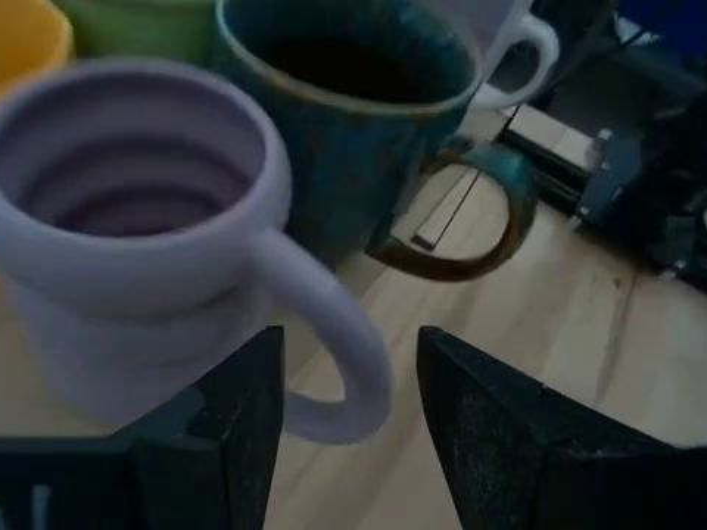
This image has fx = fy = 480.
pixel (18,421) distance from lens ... 0.165 meters.
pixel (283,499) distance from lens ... 0.308 meters.
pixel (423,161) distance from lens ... 0.171 meters.
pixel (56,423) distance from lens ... 0.168 meters.
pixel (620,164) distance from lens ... 0.593 meters.
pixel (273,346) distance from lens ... 0.093 meters.
